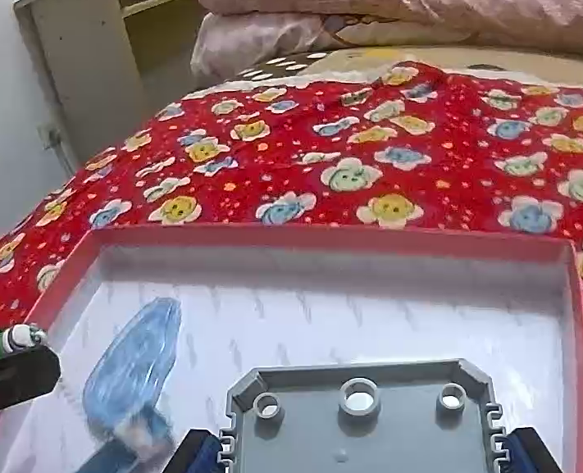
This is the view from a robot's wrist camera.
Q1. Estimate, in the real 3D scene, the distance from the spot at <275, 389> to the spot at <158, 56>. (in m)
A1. 1.617 meters

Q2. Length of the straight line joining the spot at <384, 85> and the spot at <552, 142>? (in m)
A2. 0.197 meters

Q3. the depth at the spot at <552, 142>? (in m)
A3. 0.352 meters

